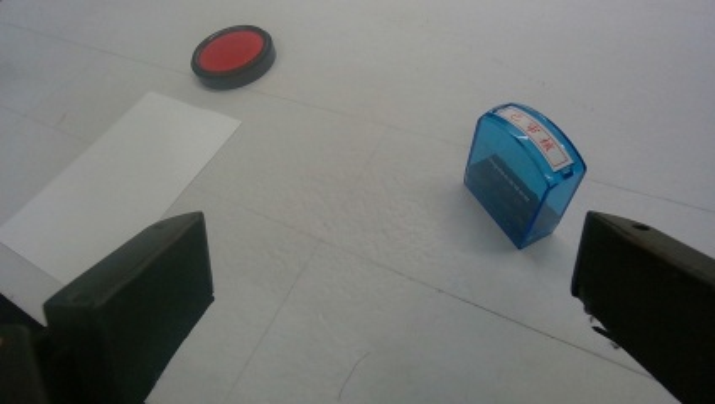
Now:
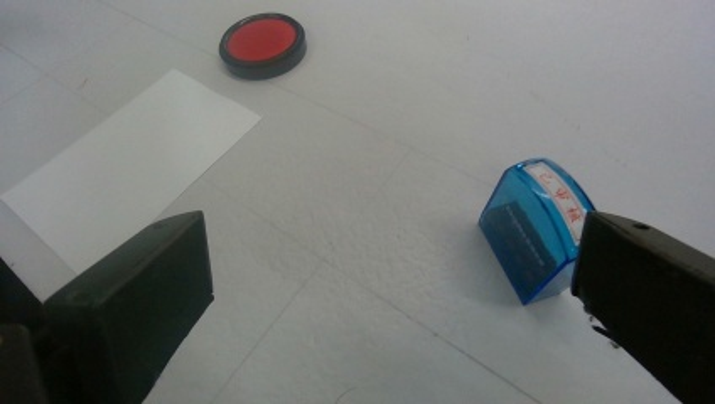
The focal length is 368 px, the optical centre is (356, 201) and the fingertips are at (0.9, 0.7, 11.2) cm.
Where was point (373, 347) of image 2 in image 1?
[381, 312]
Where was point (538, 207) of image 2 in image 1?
[515, 146]
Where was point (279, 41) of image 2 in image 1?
[248, 49]
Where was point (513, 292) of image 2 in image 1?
[507, 238]
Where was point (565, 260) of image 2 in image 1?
[546, 188]
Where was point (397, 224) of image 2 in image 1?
[386, 196]
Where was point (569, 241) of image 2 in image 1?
[547, 168]
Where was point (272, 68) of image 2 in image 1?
[245, 75]
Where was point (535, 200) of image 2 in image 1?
[511, 140]
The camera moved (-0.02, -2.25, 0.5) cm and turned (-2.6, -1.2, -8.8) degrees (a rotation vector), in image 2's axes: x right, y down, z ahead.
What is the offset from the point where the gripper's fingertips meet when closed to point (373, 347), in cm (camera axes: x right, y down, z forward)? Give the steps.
Match in image 1: (381, 312)
Lens distortion: small
With the camera's turn undone = (381, 312) rotated by (2.6, 1.2, 8.8) degrees = (373, 297)
Parallax in y = 297 - 347 = -50 px
Pixels from centre = 297 - 201 = 96 px
Depth = (focal length * move down - pixels from centre * move ahead) / parallax = (368 * (-2.25) - 96 * 0.5) / (-50) = (-828 - 48) / (-50) = -876 / (-50) = 17.5 cm
Right of the camera = (x - centre x) * depth / focal length = (373 - 356) * 17.5 / 368 = 0.8 cm
Down from the camera = (y - centre y) * depth / focal length = (347 - 201) * 17.5 / 368 = 6.9 cm
From the fingertips = (right, down, depth) - fingertips = (0.8, 6.9, 17.5) - (0.9, 0.7, 11.2) = (-0.1, 6.2, 6.3) cm
Between the fingers? no
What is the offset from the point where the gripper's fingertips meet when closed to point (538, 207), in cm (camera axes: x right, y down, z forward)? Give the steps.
Match in image 1: (515, 146)
Lens distortion: small
With the camera's turn undone = (515, 146) rotated by (2.6, 1.2, 8.8) degrees = (533, 154)
Parallax in y = 154 - 207 = -53 px
Pixels from centre = 154 - 201 = -47 px
Depth = (focal length * move down - pixels from centre * move ahead) / parallax = (368 * (-2.25) - (-47) * 0.5) / (-53) = (-828 - (-23.5)) / (-53) = -804.5 / (-53) = 15.2 cm
Right of the camera = (x - centre x) * depth / focal length = (538 - 356) * 15.2 / 368 = 7.5 cm
Down from the camera = (y - centre y) * depth / focal length = (207 - 201) * 15.2 / 368 = 0.2 cm
From the fingertips = (right, down, depth) - fingertips = (7.5, 0.2, 15.2) - (0.9, 0.7, 11.2) = (6.6, -0.5, 4.0) cm
Between the fingers? no
